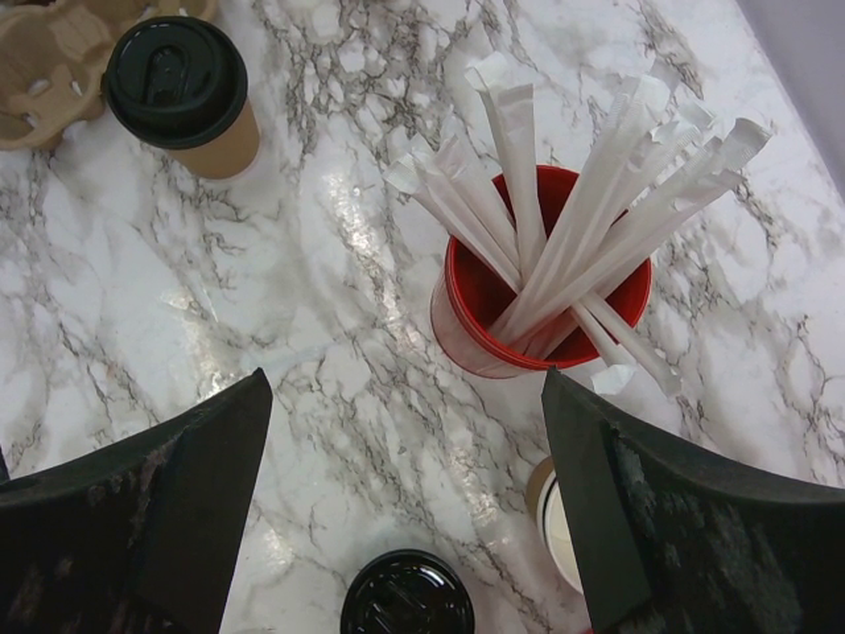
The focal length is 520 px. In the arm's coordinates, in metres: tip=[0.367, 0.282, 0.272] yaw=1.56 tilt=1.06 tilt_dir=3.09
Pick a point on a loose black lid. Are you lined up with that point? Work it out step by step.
Loose black lid: at (407, 597)
Where the gripper would land if lowered vertically: (395, 407)
Gap right in the picture ≈ 0.008 m
Gap up in the picture ≈ -0.128 m
Picture right, in the arm's axes = (cos(yaw), sin(yaw)) = (cos(1.56), sin(1.56)) = (0.011, 1.000)
Picture up, in the arm's axes = (-sin(yaw), cos(yaw)) = (-1.000, 0.011)
Move = gap right × picture right + gap up × picture up = 0.008 × (0.011, 1.000) + (-0.128) × (-1.000, 0.011) = (0.128, 0.007) m
New position = tip + move = (0.367, 0.282) + (0.128, 0.007) = (0.495, 0.289) m
Length of the move = √(0.128² + 0.007²) = 0.128 m
Lined up (within 0.02 m)? 0.128 ≥ 0.02, so no
